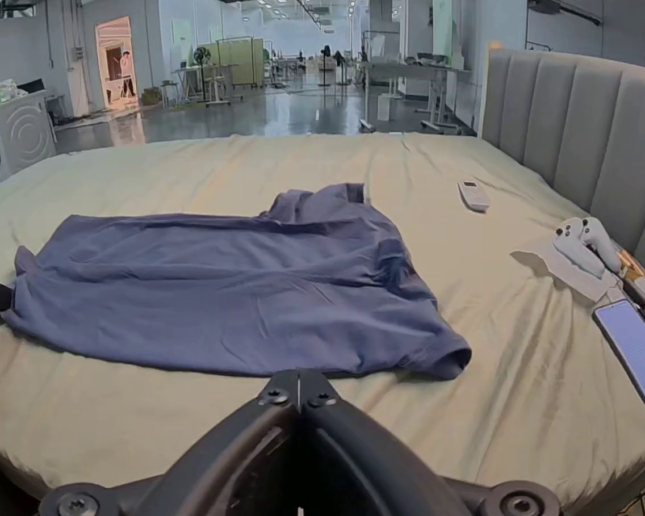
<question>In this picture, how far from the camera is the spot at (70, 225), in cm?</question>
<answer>51.2 centimetres.</answer>
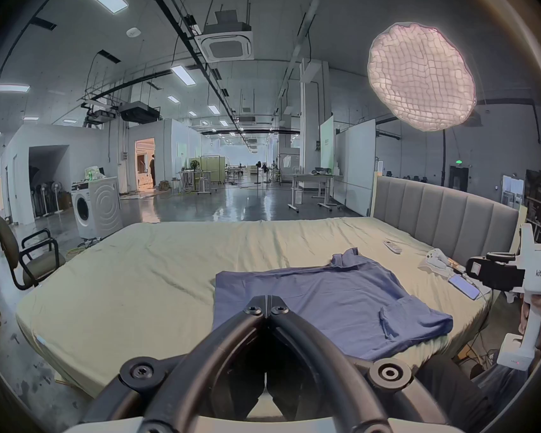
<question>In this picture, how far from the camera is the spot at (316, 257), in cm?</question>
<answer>76.8 centimetres.</answer>
